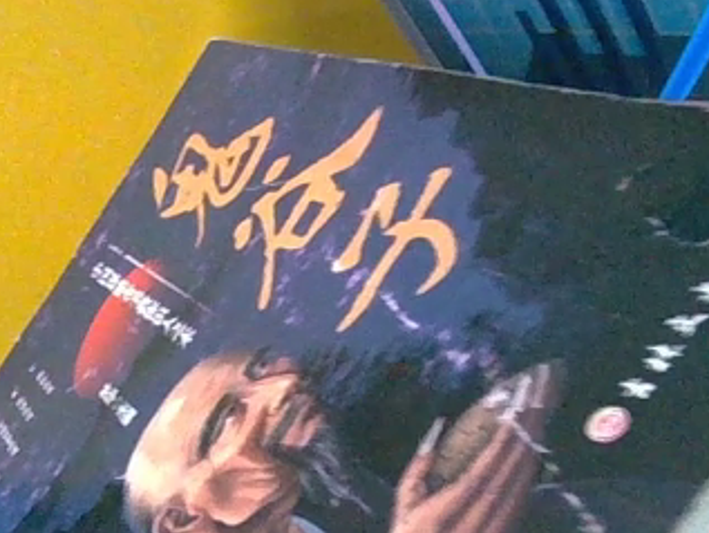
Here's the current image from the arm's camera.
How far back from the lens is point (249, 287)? 19.3cm
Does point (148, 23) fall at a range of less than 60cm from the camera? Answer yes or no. yes
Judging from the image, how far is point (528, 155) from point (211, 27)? 14.7cm
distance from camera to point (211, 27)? 26.9cm
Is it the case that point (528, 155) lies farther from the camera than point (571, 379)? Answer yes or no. yes
